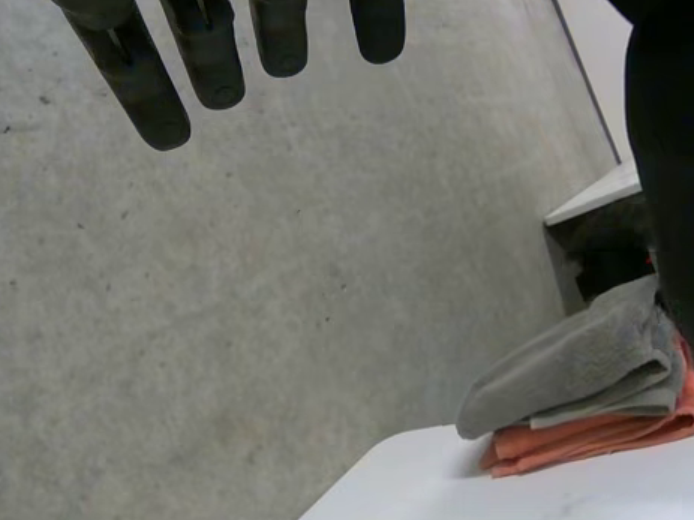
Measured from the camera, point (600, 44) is 2441 millimeters away.
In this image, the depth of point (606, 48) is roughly 2429 millimeters.
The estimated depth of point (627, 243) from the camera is 1726 millimeters.
